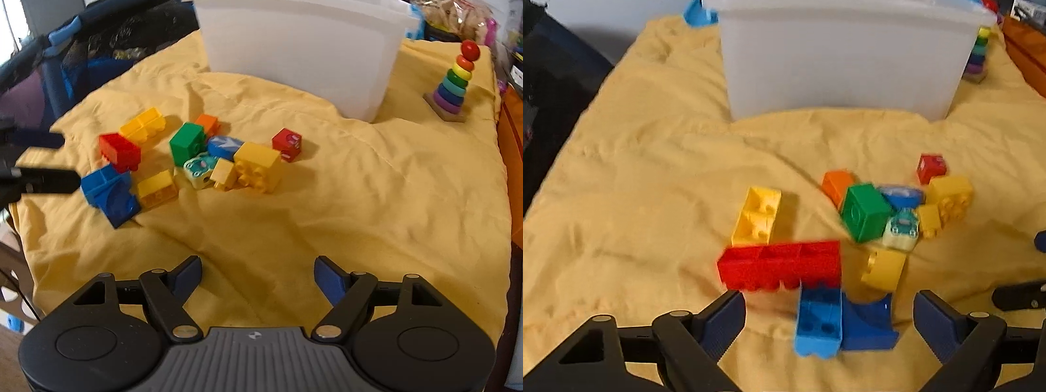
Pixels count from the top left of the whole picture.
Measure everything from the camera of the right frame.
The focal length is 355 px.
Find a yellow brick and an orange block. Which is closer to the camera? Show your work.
Yellow brick: at (758, 214), depth ≈ 23.2 cm
Orange block: at (837, 183), depth ≈ 26.7 cm
Depths: 23.2 < 26.7
Answer: yellow brick
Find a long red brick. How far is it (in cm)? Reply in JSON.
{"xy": [782, 268], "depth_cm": 19.5}
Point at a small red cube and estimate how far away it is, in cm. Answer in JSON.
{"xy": [932, 169], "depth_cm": 28.6}
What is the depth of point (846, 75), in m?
0.306
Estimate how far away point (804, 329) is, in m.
0.177
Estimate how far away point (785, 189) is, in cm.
27.2
